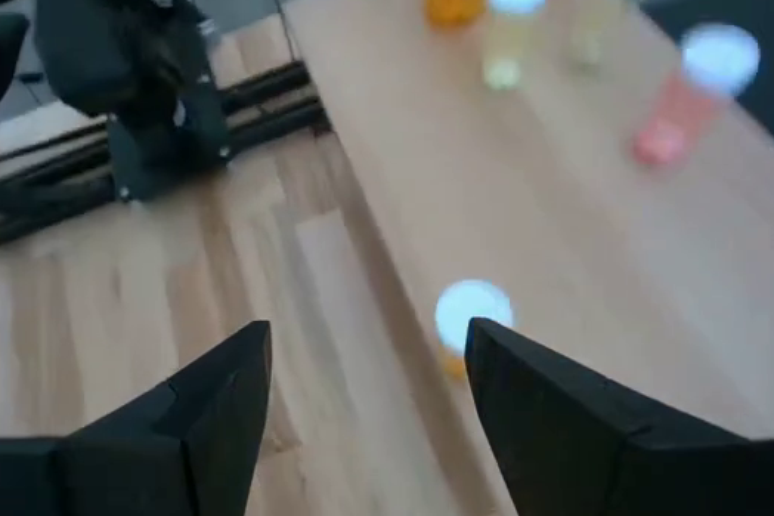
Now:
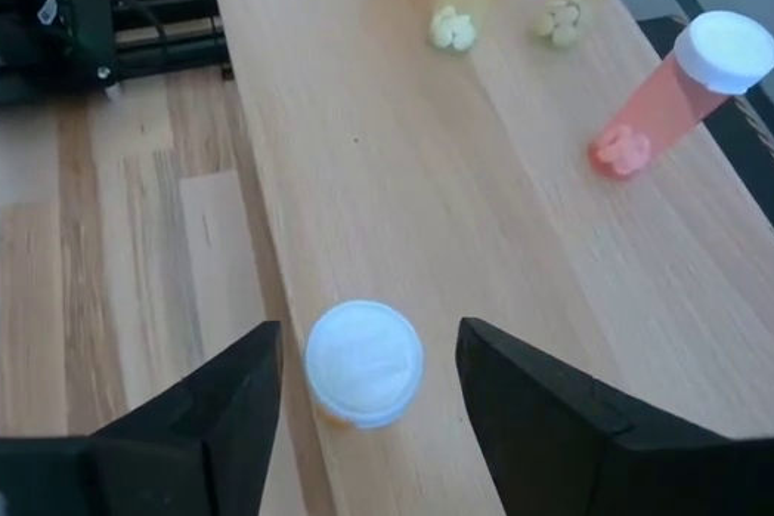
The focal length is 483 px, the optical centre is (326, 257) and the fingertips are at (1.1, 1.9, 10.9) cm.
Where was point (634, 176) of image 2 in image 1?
[679, 159]
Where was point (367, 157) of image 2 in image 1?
[449, 183]
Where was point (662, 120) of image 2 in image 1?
[688, 111]
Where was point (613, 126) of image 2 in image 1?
[650, 124]
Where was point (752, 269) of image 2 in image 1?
out of view
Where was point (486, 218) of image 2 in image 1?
[554, 212]
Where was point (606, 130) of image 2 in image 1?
[644, 128]
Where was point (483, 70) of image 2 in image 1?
[532, 98]
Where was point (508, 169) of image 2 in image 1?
[566, 172]
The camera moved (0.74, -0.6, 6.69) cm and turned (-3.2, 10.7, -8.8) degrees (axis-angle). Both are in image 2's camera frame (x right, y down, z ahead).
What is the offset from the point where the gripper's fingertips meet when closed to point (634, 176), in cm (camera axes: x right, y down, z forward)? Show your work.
In image 1: (679, 159)
Lens distortion: small
Without the rotation = (679, 159) rotated by (3.2, -10.7, 8.8) degrees = (570, 186)
Parallax in x = 570 − 634 = -64 px
Pixels from centre = 570 − 326 = 244 px
Depth = (focal length × move right − pixels from centre × move ahead) / parallax = (483 × 0.74 − 244 × 6.69) / (-64) = (357.42 − 1632.36) / (-64) = -1274.94 / (-64) = 19.9 cm
Right of the camera ≈ 12.9 cm
Down from the camera ≈ -3.4 cm
Offset = (right, down, depth) − fingertips = (12.9, -3.4, 19.9) − (1.1, 1.9, 10.9) = (11.8, -5.3, 9.0) cm
Is that point where the fingertips would close? no
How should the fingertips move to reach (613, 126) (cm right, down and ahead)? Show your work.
In image 1: (650, 124)
Lens distortion: small
Without the rotation = (650, 124) rotated by (3.2, -10.7, 8.8) degrees = (552, 150)
Parallax in x = 552 − 613 = -61 px
Pixels from centre = 552 − 326 = 226 px
Depth = (focal length × move right − pixels from centre × move ahead) / parallax = (483 × 0.74 − 226 × 6.69) / (-61) = (357.42 − 1511.94) / (-61) = -1154.52 / (-61) = 18.9 cm
Right of the camera ≈ 11.4 cm
Down from the camera ≈ -5.2 cm
Offset = (right, down, depth) − fingertips = (11.4, -5.2, 18.9) − (1.1, 1.9, 10.9) = (10.3, -7.1, 8.0) cm
Is that point where the fingertips would close? no
